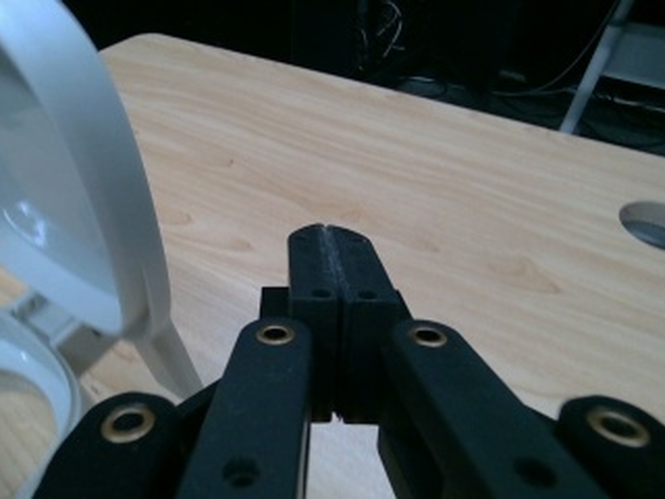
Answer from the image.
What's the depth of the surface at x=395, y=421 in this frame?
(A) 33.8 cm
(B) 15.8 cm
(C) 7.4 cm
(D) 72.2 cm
C
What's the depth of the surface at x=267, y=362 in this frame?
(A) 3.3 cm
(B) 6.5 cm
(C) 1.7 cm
B
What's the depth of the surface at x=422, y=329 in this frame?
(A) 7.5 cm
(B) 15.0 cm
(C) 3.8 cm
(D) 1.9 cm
A
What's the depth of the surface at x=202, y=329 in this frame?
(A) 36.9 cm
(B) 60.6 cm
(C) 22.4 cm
C
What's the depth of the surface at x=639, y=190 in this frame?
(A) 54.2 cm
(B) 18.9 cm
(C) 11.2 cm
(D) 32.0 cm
D
